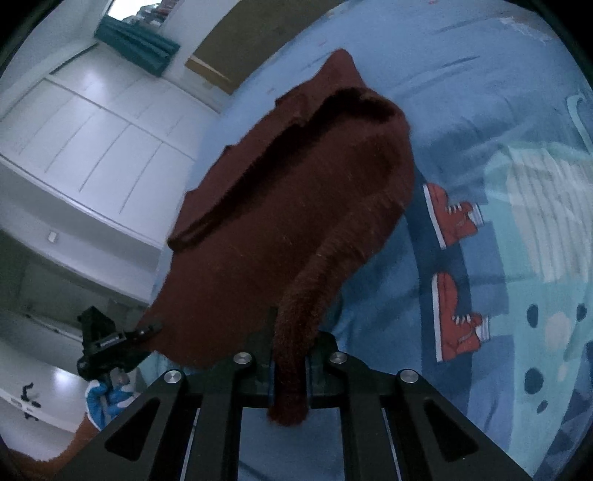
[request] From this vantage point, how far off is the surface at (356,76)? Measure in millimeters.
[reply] It's roughly 192 millimeters from the lens.
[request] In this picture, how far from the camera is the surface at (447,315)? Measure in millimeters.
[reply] Looks like 94 millimeters.
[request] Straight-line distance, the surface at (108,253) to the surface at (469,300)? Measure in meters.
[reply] About 1.815 meters.
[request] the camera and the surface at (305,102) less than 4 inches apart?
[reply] no
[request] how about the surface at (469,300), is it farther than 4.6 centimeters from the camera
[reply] yes
